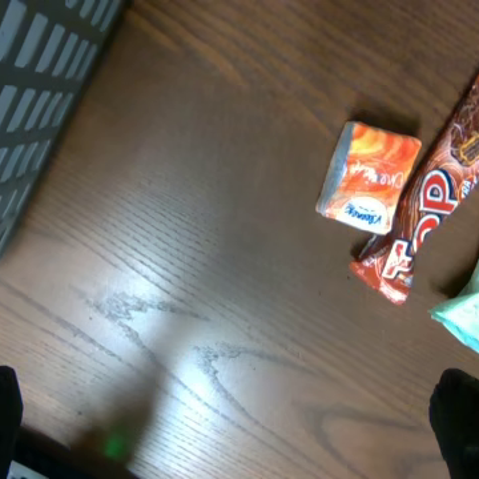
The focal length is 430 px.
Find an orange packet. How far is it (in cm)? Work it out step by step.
Pixel: (374, 155)
Endpoints: (350, 225), (384, 130)
Span in the image = sqrt((384 - 350)^2 + (225 - 130)^2) = 101 px
Actual span ≈ 7.2 cm
Depth = focal length * actual span / span in the image = 430 * 7.2 / 101 = 30.7 cm
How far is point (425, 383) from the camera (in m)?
0.379
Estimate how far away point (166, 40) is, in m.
0.333
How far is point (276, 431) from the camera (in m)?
0.400
